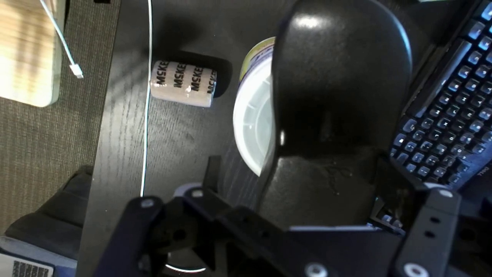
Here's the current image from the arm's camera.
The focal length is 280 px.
Operator: Am I right that the brown packet at 185,83 is wider than 100 millimeters?
[1] Yes [2] No
Robot: [2]
Operator: nearer the camera? the brown packet at 185,83 or the dark desk at 185,142
[1] the dark desk [2] the brown packet
Robot: [2]
Operator: Estimate the distance from the camera to the black eyeglass case at 338,76.
[1] 14 millimeters [2] 66 millimeters [3] 31 millimeters [4] 141 millimeters
Robot: [4]
Operator: Give me the longest visible dimension of the brown packet at 185,83.
[1] 50 millimeters [2] 79 millimeters
Robot: [2]
Operator: Measure how far the brown packet at 185,83 and the white wipes tub at 251,115 are from each other.
[1] 314 millimeters [2] 189 millimeters
Robot: [2]
